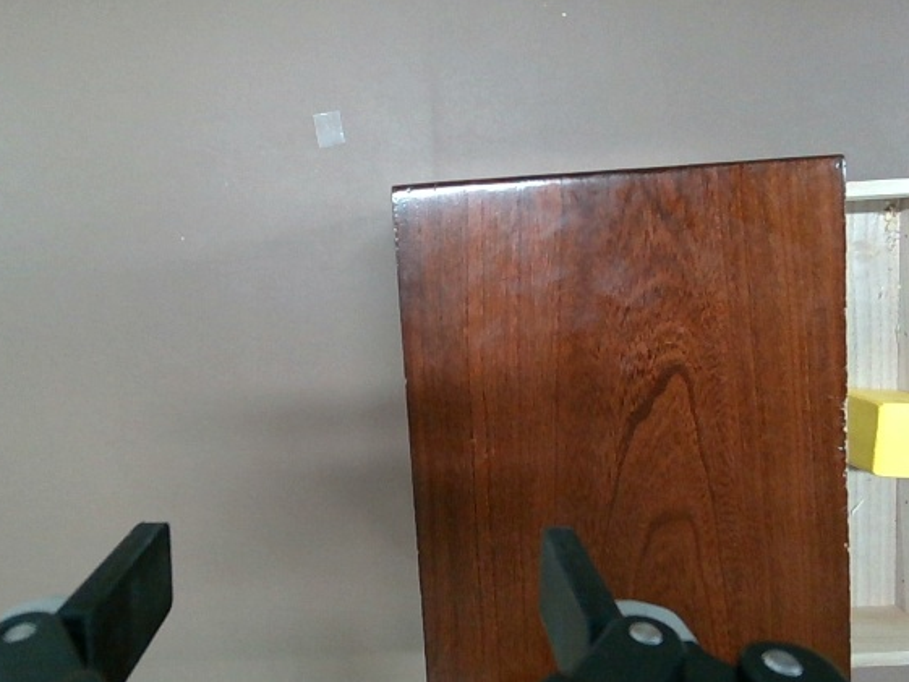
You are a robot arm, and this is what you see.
Lateral shift needed to align the end effector with the yellow block at (880, 413), in m? Digits only. Use signs: + is left.
-0.317
How much further along its pointing direction must the tool tip go to reach the level of the yellow block at (880, 413), in m? Digits only.
0.230
